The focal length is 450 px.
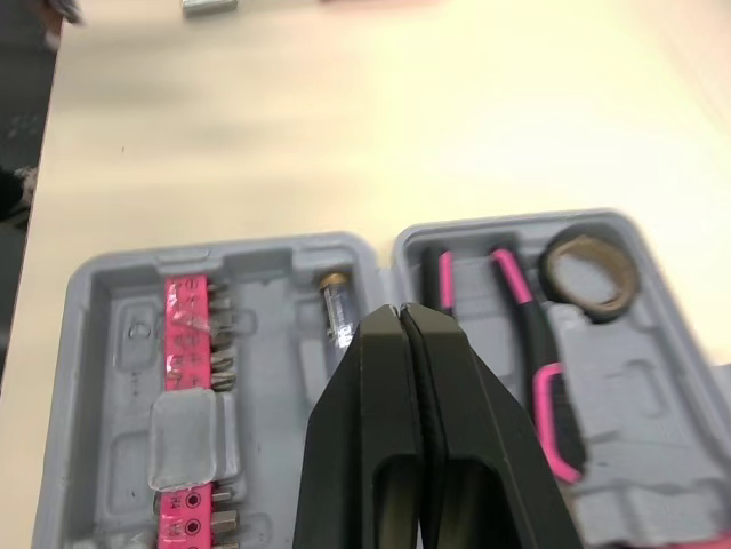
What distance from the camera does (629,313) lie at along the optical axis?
197 millimetres

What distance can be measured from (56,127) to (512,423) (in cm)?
26.4

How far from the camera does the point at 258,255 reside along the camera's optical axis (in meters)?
0.182

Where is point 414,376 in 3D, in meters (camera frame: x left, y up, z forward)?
(-0.007, -0.016, 0.071)

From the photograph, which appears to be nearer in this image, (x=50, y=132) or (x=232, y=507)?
(x=232, y=507)

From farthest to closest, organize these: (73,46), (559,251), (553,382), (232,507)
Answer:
(73,46) → (559,251) → (553,382) → (232,507)

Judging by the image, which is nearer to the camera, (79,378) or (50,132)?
(79,378)

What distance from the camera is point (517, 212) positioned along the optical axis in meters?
0.228

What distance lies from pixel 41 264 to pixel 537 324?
21.3 centimetres

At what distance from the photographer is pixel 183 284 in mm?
174

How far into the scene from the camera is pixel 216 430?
0.497ft

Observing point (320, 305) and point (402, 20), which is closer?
point (320, 305)

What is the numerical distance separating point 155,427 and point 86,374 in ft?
0.111

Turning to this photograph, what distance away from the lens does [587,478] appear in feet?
0.541

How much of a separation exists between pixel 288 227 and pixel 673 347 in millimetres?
176

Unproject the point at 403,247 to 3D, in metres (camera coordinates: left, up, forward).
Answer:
(-0.015, 0.013, 0.189)

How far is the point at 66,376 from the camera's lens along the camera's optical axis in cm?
15.3

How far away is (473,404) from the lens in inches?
2.54

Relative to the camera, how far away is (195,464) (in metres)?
0.146

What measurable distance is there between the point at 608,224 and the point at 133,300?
21.4 cm

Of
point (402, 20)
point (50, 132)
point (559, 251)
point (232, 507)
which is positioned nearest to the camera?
point (232, 507)

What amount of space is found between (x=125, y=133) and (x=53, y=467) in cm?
16.4

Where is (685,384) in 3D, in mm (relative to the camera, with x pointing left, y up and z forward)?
(-130, -43, 181)
